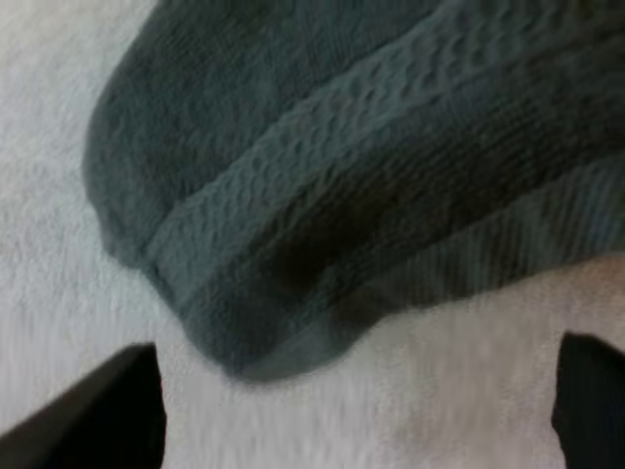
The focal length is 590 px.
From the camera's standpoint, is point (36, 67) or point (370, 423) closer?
point (370, 423)

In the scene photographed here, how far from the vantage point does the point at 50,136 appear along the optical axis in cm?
31.7

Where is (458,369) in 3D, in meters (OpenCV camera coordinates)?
(0.054, 0.049, 0.233)

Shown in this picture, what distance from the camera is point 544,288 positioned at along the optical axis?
0.221 m

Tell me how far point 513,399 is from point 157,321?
16.6 cm

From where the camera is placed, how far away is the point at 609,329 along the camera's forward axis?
0.698 feet

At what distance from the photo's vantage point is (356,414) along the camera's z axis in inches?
9.83

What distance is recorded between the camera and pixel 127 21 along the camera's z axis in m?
0.296

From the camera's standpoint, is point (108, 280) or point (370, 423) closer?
point (370, 423)

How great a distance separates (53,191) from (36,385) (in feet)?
0.341

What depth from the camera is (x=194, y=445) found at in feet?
0.922

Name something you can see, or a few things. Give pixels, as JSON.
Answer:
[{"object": "crumpled towel", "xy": [332, 187]}]

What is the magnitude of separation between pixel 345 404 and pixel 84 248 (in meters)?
0.157

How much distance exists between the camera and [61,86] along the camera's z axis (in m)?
0.314

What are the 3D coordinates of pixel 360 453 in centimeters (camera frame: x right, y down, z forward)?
(1.7, 8.8, 24.9)

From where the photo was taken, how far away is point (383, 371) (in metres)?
0.245
